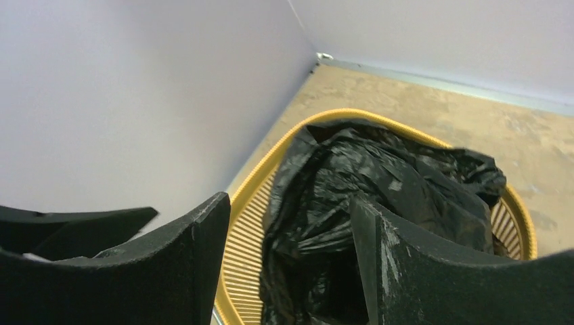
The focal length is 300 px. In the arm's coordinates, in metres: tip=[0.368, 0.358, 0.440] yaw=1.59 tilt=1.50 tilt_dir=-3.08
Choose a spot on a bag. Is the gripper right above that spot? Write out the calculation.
Bag: pixel (385, 183)
Going straight down, the gripper lands at: (349, 273)
Offset right in the picture ≈ 0.043 m
Offset up in the picture ≈ 0.047 m
Picture right, in the arm's axes = (cos(yaw), sin(yaw)) = (cos(1.59), sin(1.59)) = (-0.019, 1.000)
Picture up, in the arm's axes = (-sin(yaw), cos(yaw)) = (-1.000, -0.019)
Move = offset right × picture right + offset up × picture up = 0.043 × (-0.019, 1.000) + 0.047 × (-1.000, -0.019) = (-0.048, 0.042) m
Target = tip + move = (0.368, 0.358) + (-0.048, 0.042) = (0.320, 0.400) m
Length of the move = √((-0.048)² + 0.042²) = 0.064 m
Lined up (within 0.02 m)? 0.064 ≥ 0.02, so no
